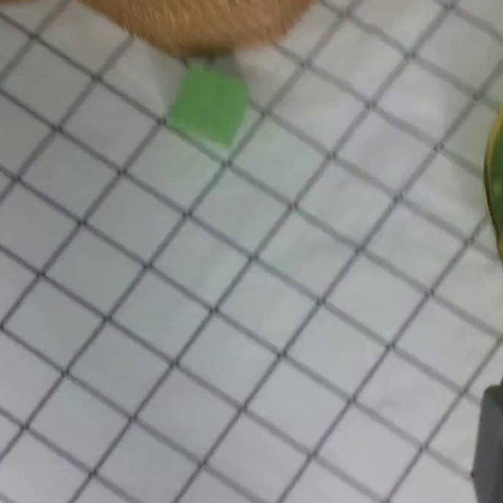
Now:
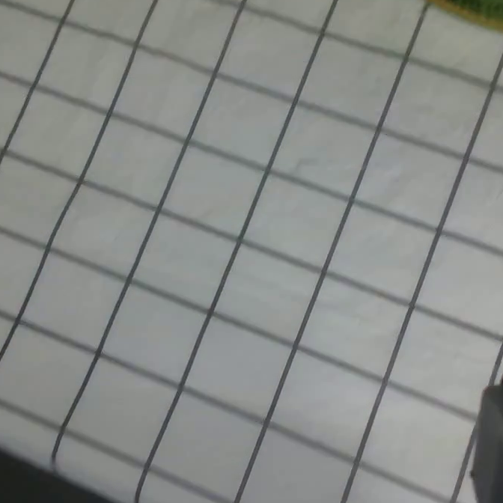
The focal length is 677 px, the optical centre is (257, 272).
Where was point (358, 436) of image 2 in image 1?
out of view
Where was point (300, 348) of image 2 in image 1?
out of view
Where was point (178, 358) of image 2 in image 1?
out of view
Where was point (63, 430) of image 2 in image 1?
out of view
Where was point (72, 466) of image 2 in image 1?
out of view
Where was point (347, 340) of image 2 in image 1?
out of view
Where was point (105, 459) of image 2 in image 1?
out of view
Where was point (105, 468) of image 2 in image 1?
out of view
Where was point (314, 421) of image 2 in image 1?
out of view
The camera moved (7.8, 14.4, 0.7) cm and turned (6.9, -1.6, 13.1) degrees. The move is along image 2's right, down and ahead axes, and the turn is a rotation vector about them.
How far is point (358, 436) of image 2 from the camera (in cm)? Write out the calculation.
In image 1: out of view, so can't triangulate
Depth by eye ≈ 33.3 cm
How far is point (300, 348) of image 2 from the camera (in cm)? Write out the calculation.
In image 1: out of view, so can't triangulate
Depth by eye ≈ 34.3 cm
